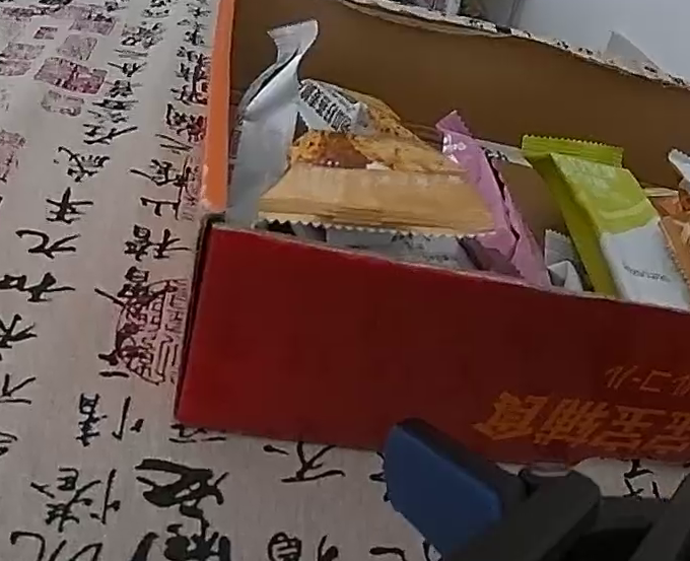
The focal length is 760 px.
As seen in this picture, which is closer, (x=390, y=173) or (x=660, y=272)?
(x=390, y=173)

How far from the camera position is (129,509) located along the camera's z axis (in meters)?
0.18

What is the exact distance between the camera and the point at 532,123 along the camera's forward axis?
409 millimetres

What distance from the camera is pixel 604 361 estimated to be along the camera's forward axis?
0.20 metres

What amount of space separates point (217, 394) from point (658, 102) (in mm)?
328

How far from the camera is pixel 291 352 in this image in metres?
0.19

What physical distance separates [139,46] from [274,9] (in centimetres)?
11.4

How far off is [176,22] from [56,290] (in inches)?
11.28

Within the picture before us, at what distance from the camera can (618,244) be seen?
0.922 ft

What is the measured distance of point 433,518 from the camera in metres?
0.12

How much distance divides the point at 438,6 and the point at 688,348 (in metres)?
2.03

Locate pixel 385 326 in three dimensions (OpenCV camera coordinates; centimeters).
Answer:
(1.0, 1.1, 18.8)

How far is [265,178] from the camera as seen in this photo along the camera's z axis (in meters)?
0.23

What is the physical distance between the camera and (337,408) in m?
0.21

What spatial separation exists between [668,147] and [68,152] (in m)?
0.34

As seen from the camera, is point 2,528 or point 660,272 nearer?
point 2,528

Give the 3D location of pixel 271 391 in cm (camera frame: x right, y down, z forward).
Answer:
(-1.9, 2.9, 20.1)

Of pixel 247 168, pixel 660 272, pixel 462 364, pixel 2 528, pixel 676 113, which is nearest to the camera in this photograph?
pixel 2 528

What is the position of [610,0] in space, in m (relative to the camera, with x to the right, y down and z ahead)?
(0.643, -0.616, 1.599)

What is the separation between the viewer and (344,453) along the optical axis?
21.9 centimetres

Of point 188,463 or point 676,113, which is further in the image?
point 676,113

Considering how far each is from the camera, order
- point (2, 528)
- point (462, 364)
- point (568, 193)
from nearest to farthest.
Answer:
1. point (2, 528)
2. point (462, 364)
3. point (568, 193)

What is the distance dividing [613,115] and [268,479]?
30.7 centimetres
